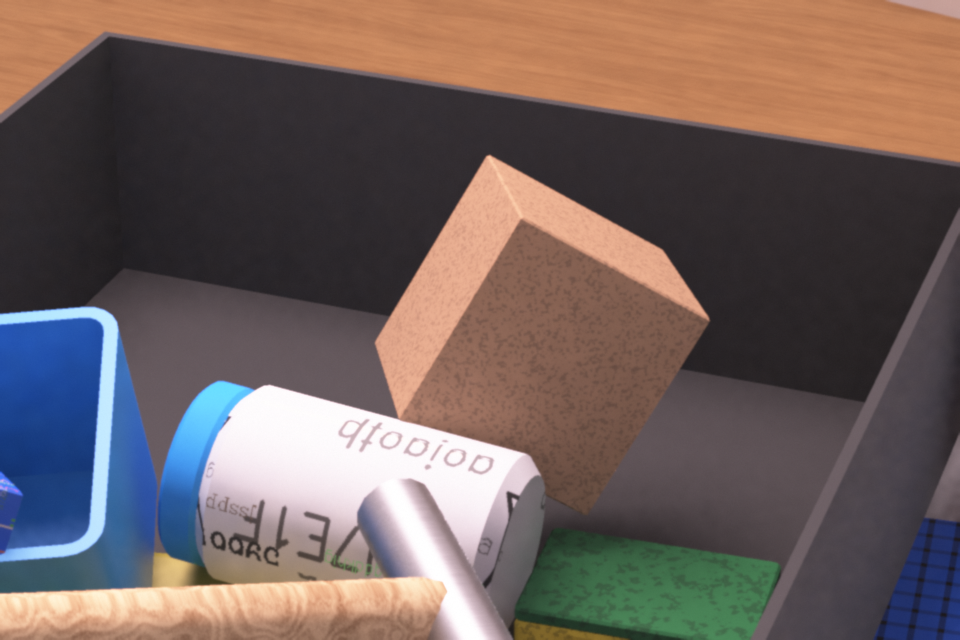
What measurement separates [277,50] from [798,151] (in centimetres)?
242.3

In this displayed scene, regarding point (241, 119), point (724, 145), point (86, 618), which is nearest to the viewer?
point (86, 618)

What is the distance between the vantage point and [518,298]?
3.250ft

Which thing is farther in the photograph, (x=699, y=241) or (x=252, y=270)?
(x=252, y=270)

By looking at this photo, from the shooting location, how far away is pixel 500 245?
0.99m

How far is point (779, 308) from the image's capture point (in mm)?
1182

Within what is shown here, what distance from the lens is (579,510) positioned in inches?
40.18

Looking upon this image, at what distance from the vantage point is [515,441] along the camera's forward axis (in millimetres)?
1008

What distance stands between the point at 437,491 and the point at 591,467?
0.252ft

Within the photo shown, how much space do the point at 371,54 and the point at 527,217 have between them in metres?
2.55

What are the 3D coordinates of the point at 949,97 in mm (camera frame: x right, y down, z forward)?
(577, -274, 3402)

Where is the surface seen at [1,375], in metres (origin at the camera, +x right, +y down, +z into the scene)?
(-0.175, 0.020, 1.011)

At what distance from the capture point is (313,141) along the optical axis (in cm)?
122.5

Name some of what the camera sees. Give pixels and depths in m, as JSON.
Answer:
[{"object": "box", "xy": [539, 332], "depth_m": 0.996}]

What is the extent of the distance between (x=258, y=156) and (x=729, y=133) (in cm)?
22.1

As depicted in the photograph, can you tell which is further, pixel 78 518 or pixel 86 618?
pixel 78 518

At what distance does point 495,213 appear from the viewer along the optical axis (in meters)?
1.01

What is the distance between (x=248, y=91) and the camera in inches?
48.24
